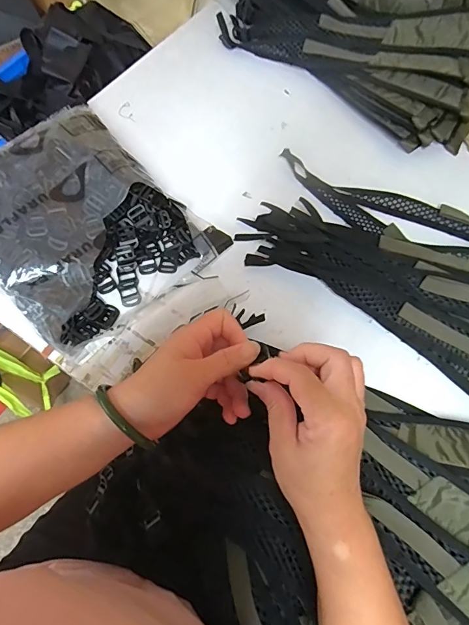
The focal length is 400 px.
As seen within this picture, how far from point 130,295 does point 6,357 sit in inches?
18.38

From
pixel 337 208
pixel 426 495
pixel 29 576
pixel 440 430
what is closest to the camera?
pixel 29 576

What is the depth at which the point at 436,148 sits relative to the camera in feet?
2.221

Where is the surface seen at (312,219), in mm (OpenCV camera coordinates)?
(113, -136, 583)

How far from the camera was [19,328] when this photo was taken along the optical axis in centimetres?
50.5

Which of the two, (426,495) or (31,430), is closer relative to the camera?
(31,430)

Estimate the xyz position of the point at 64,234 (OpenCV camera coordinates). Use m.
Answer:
(-0.233, -0.107, 0.537)

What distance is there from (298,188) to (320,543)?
0.502 m

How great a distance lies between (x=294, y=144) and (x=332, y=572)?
0.610 meters

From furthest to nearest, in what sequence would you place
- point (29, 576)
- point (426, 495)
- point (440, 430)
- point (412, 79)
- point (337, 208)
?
point (412, 79) → point (337, 208) → point (440, 430) → point (426, 495) → point (29, 576)

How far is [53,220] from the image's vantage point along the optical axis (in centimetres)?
53.6

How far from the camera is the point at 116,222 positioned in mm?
556

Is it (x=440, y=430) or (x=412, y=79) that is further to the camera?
(x=412, y=79)

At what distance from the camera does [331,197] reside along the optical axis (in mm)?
625

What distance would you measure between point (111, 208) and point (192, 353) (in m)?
0.323

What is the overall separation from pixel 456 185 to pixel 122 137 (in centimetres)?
55.2

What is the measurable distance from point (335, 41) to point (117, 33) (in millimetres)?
604

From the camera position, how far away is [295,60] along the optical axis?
28.73 inches

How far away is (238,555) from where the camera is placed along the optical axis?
42.6cm

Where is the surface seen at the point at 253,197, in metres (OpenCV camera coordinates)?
(0.028, -0.181, 0.624)

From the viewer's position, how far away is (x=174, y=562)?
1.430 feet

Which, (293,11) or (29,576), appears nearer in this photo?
(29,576)

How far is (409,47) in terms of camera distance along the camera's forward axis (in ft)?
2.303
